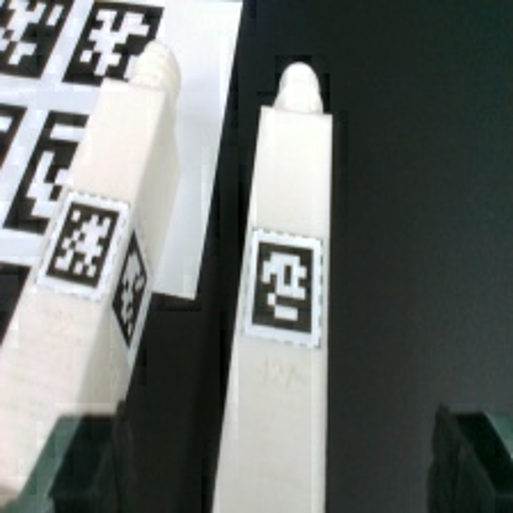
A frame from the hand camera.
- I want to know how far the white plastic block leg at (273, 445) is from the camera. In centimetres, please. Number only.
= 10.4
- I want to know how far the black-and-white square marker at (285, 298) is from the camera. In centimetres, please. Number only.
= 12.2
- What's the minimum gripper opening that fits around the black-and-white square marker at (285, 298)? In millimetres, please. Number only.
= 25
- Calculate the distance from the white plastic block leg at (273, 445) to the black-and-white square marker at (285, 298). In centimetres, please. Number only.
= 2.9
